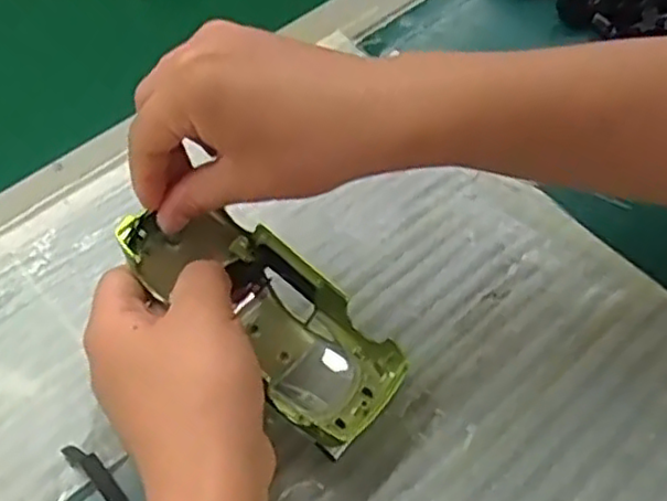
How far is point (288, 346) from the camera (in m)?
0.310
